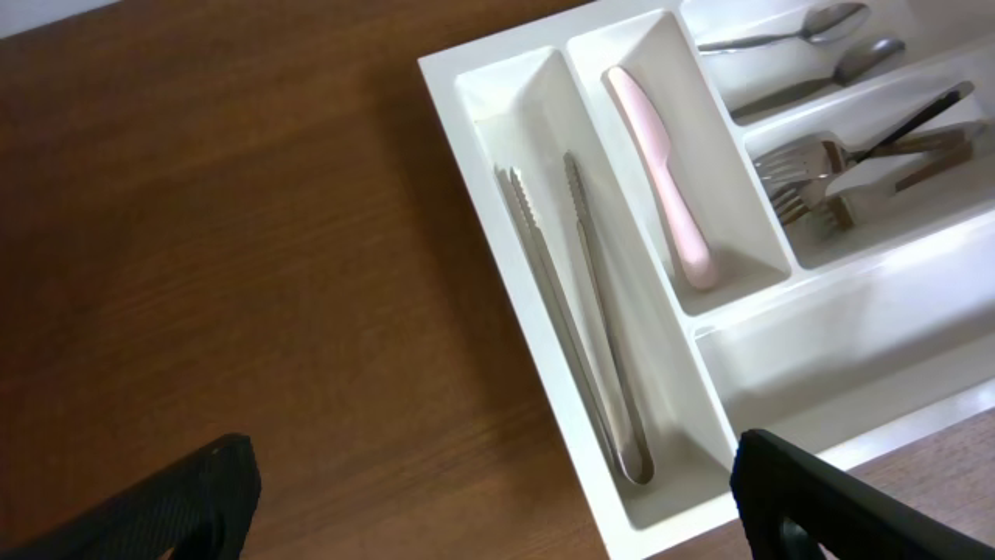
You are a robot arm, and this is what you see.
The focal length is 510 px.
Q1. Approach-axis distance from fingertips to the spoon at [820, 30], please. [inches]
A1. Looks like 14 in.

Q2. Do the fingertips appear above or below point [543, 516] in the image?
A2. The fingertips appear above point [543, 516] in the image.

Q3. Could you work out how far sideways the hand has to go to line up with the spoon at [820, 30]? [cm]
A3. 25 cm to the right, roughly.

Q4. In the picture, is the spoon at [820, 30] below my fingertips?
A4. No.

